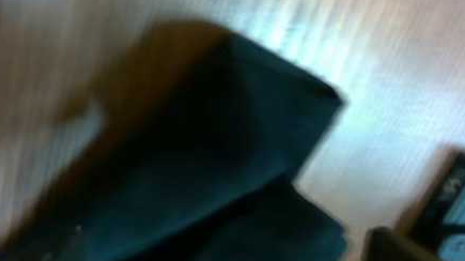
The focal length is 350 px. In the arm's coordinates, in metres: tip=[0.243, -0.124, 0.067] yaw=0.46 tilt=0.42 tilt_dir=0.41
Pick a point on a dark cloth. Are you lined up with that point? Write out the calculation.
Dark cloth: pixel (203, 233)
Spot straight below the gripper: (169, 148)
Offset right in the picture ~ 0.013 m
Offset up in the picture ~ -0.050 m
Picture right, in the arm's axes = (cos(yaw), sin(yaw)) = (cos(0.46), sin(0.46)) = (0.896, 0.444)
Picture up, in the arm's axes = (-sin(yaw), cos(yaw)) = (-0.444, 0.896)
Move = offset right * picture right + offset up * picture up = 0.013 * (0.896, 0.444) + (-0.050) * (-0.444, 0.896) = (0.034, -0.039) m
Goal = tip + move = (0.243, -0.124) + (0.034, -0.039) = (0.277, -0.163) m
Length of the move = sqrt(0.034**2 + (-0.039)**2) = 0.052 m
Lined up (within 0.02 m)? 0.052 >= 0.02, so no
